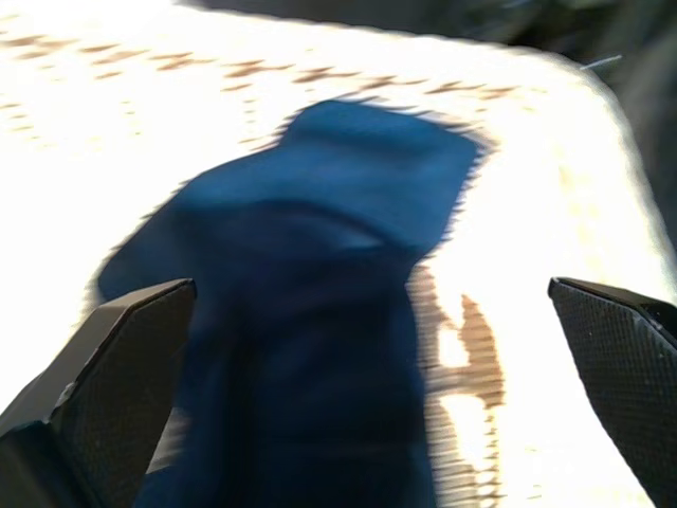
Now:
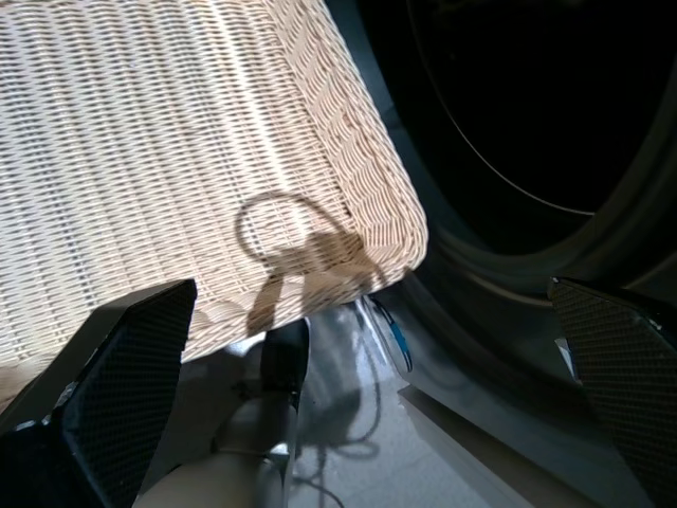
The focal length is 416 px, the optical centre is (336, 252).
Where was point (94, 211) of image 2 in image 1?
out of view
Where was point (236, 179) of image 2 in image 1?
out of view
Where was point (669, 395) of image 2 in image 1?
on the gripper
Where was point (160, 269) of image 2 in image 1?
out of view
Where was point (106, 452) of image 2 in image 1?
on the gripper
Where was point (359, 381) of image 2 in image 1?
out of view
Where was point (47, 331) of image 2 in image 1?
out of view
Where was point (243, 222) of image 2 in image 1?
out of view
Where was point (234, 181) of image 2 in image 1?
out of view
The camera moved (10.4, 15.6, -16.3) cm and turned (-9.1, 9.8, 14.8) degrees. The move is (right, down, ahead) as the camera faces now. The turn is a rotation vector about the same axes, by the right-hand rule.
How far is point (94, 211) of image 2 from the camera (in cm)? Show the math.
Same point in image 1: out of view, so can't triangulate
Estimated depth ≈ 31.3 cm
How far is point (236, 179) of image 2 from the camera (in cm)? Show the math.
Same point in image 1: out of view, so can't triangulate
Estimated depth ≈ 34.7 cm
